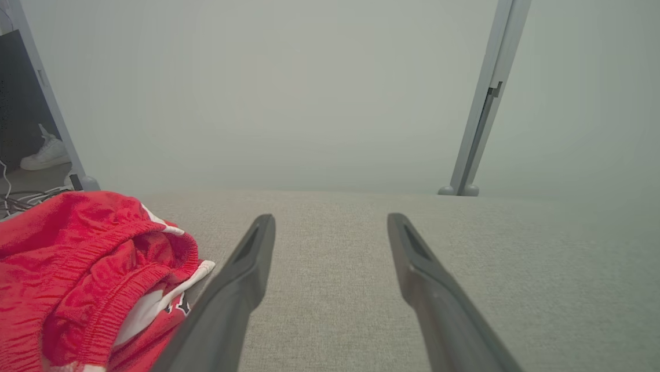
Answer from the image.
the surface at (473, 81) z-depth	63 cm
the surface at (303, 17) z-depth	59 cm
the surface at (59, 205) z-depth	21 cm
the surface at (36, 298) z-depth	16 cm
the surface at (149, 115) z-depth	68 cm
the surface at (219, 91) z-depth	66 cm
